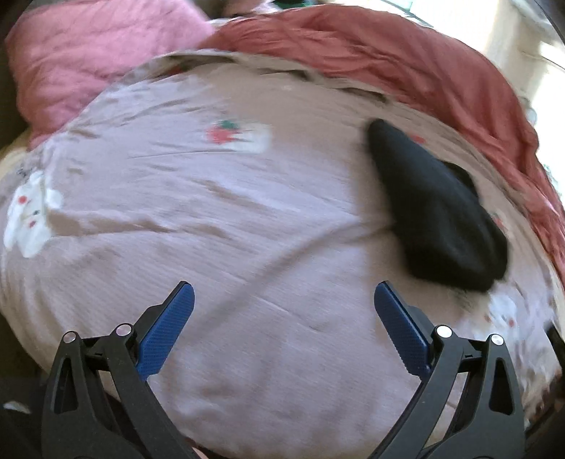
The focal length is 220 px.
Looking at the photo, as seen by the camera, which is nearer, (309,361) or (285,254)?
(309,361)

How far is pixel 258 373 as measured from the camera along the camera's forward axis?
0.382 feet

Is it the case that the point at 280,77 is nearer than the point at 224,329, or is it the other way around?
the point at 224,329

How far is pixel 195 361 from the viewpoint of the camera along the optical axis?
0.11 metres

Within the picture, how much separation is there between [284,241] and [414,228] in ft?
0.38

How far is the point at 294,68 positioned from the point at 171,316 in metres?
0.57

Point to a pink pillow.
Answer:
[84, 54]

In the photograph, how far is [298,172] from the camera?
9.66 inches

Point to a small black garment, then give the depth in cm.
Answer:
(439, 210), 16.6 cm

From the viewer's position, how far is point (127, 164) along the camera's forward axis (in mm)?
193

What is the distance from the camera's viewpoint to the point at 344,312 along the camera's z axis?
15.1 centimetres

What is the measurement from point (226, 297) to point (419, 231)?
16.4 centimetres

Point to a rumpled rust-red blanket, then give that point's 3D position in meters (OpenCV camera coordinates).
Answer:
(409, 65), at (0.375, -0.478, 0.437)

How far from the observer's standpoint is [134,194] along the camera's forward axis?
171 mm

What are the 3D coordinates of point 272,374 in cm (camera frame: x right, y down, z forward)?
(-0.6, 9.1, 11.8)

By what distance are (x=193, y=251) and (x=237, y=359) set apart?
83 millimetres

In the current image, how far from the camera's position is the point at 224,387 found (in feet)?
0.35

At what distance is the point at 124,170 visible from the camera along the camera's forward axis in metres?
0.19

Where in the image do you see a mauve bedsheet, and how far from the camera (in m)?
[247,210], 0.192 m

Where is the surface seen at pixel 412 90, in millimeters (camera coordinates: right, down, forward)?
(395, -420, 491)

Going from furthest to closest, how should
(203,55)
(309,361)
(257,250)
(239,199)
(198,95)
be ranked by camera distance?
1. (203,55)
2. (198,95)
3. (239,199)
4. (257,250)
5. (309,361)
